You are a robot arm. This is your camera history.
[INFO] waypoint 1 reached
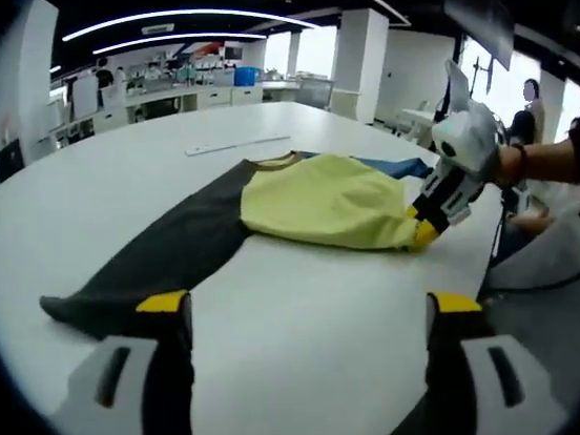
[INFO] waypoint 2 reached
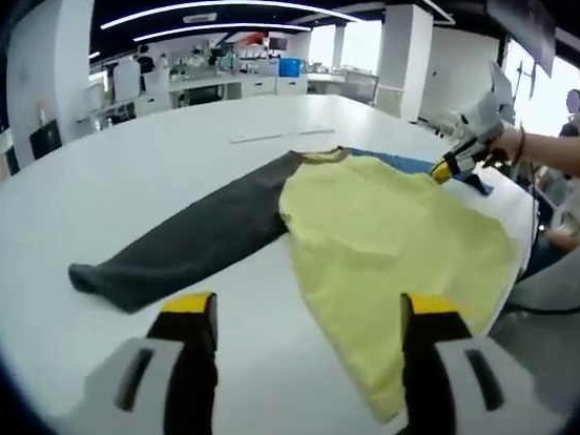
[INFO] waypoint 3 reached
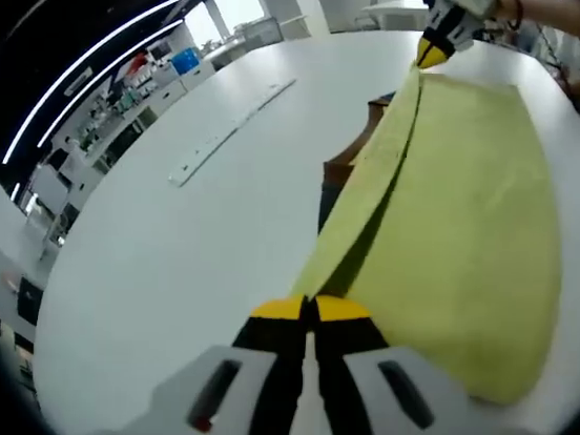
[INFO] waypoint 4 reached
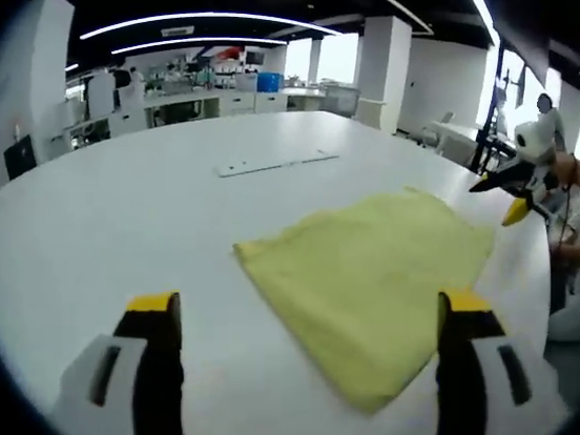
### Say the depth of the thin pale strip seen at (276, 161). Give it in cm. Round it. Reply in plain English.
Roughly 48 cm.

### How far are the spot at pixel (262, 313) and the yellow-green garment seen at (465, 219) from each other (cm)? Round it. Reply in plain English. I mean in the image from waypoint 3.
Around 15 cm.

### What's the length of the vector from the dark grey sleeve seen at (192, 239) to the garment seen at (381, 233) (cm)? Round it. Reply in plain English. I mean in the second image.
Roughly 24 cm.

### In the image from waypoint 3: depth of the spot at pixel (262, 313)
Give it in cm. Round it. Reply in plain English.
Its depth is about 10 cm.

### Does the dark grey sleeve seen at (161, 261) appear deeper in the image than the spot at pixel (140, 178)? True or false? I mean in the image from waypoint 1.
False.

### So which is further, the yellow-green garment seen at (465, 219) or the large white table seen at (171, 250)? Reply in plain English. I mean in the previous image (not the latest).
The farther one is the large white table.

